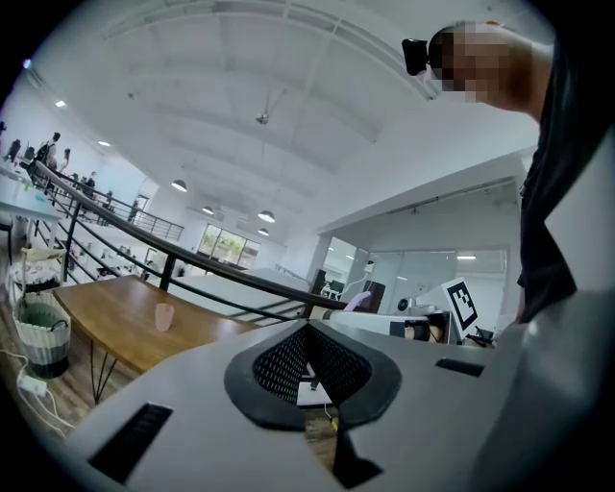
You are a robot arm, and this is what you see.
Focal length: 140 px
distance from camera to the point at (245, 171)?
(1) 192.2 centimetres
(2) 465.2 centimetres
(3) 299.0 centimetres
2

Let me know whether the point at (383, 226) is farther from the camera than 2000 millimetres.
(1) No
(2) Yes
2

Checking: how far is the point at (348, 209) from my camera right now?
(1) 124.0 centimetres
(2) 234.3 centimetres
2

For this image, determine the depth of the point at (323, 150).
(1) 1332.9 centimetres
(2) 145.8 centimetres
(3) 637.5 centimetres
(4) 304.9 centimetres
4

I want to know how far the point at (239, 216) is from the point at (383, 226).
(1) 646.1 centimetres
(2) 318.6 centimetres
1

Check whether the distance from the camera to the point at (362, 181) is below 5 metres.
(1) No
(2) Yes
2

